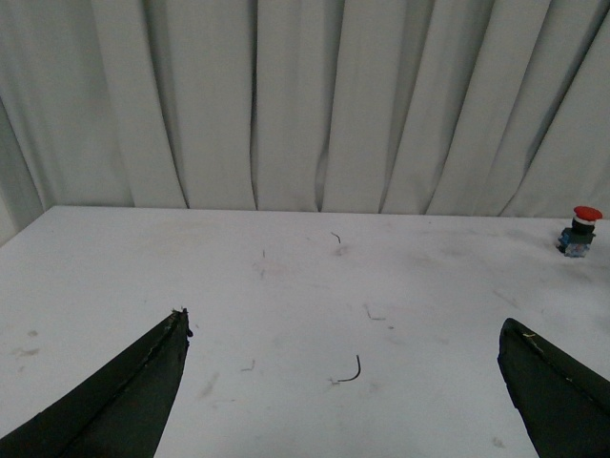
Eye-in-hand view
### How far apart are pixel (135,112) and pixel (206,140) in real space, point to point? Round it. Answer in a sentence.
The distance of pixel (135,112) from pixel (206,140) is about 11 centimetres.

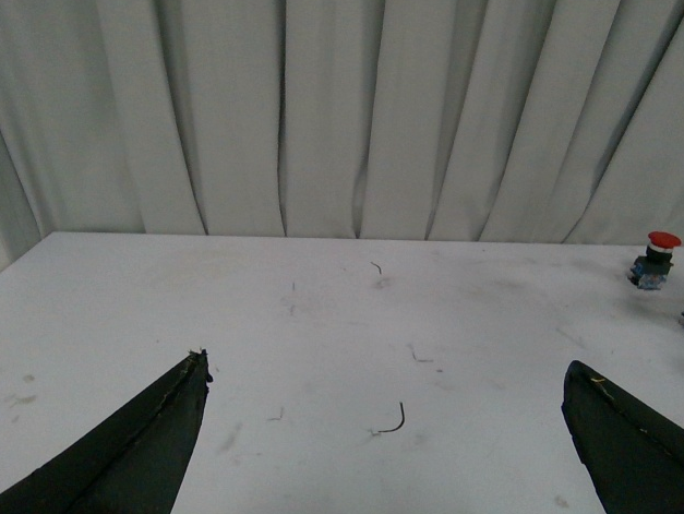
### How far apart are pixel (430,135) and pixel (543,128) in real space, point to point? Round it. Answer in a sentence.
The distance of pixel (430,135) from pixel (543,128) is about 15 centimetres.

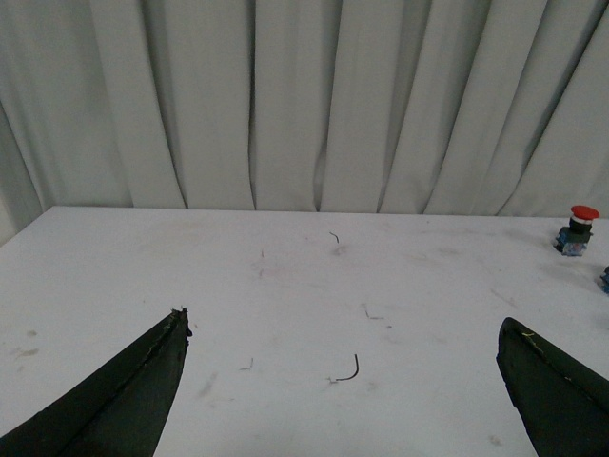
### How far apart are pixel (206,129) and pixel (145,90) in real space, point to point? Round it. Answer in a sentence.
The distance of pixel (206,129) from pixel (145,90) is about 10 centimetres.

